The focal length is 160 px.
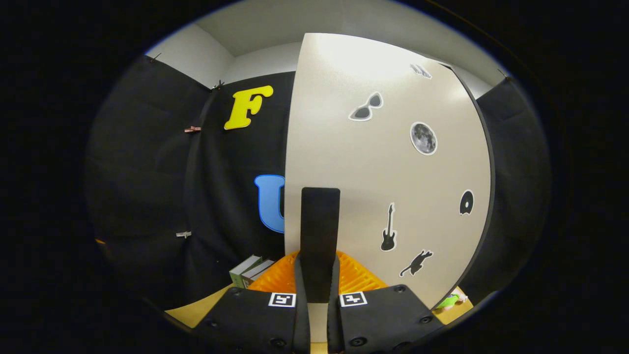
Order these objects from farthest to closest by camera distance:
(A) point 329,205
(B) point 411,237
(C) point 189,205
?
1. (C) point 189,205
2. (B) point 411,237
3. (A) point 329,205

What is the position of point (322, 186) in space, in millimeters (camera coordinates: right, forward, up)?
(5, 152, -14)

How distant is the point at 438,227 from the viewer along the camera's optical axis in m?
0.142

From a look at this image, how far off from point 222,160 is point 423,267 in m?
0.848

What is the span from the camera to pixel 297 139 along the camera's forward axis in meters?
0.159

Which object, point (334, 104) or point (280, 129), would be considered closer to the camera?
point (334, 104)

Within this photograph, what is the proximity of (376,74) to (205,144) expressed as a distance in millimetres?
872

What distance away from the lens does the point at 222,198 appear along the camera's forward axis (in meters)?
0.664

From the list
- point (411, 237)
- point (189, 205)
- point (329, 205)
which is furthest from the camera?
point (189, 205)

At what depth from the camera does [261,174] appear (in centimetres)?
65.5

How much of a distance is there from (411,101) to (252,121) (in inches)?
27.89

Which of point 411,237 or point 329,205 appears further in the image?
point 411,237

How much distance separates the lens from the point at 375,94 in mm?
157

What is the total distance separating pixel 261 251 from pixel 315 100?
0.746 metres

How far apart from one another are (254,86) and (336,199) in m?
0.911

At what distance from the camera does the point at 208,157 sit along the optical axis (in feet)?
2.268

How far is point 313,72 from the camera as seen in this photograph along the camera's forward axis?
16.6 centimetres

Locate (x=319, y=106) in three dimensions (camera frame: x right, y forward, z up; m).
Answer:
(0.003, 0.160, 0.085)

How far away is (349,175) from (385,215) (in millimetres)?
62

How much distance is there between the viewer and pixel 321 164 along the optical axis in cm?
15.5

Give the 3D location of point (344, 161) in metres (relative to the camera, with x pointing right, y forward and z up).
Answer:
(0.028, 0.154, 0.014)

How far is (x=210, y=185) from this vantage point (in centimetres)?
67.4

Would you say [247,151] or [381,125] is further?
[247,151]
